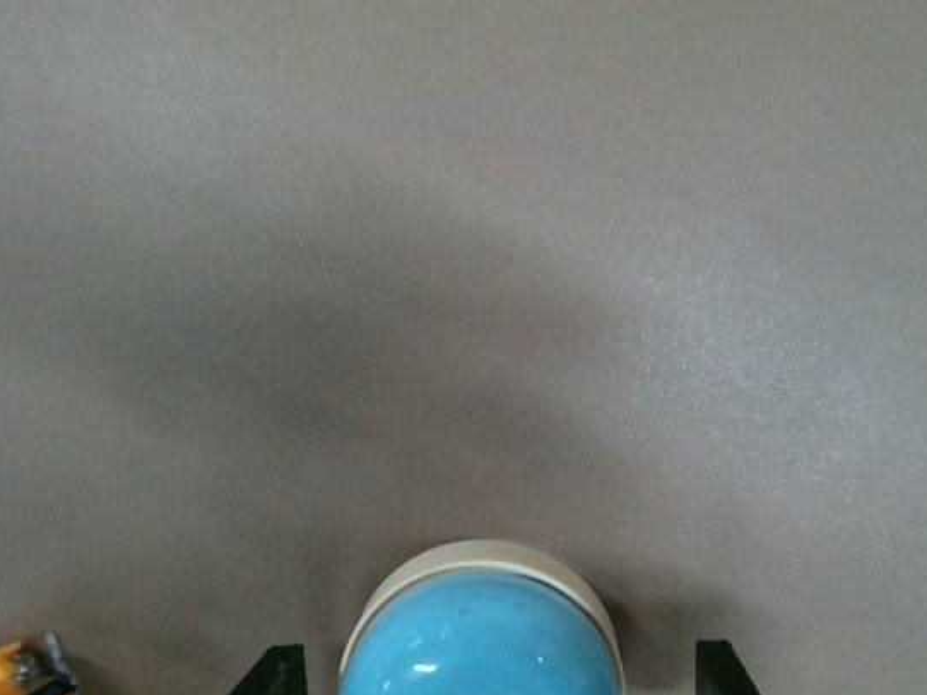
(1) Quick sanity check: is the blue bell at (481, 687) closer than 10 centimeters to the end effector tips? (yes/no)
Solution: Yes.
